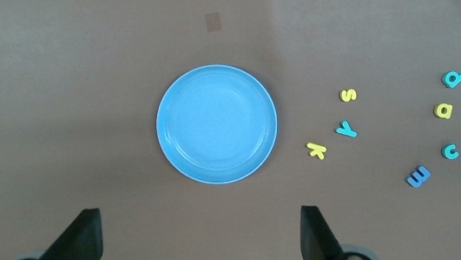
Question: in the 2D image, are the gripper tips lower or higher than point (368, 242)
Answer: higher

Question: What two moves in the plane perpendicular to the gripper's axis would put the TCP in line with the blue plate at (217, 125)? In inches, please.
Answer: 0.1 to the left, then 1.5 down

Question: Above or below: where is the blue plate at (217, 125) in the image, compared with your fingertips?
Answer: above

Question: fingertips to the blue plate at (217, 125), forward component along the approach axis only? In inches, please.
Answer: 15.8

